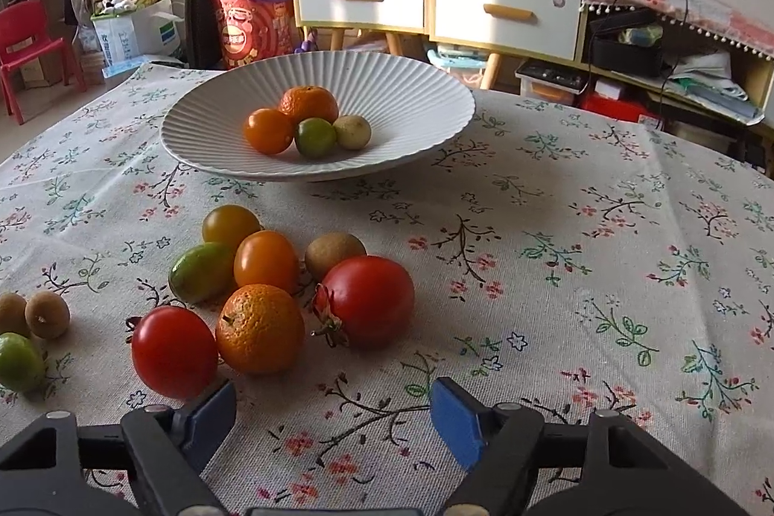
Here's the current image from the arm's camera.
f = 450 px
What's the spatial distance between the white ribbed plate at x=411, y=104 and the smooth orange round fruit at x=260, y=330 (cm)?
approx. 21.9 centimetres
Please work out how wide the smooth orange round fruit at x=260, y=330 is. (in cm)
approx. 3.4 centimetres
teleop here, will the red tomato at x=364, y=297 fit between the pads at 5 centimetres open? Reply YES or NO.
YES
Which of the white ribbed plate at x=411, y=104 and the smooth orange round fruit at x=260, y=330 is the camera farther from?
the white ribbed plate
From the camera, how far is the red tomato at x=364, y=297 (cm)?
approx. 17.0 centimetres
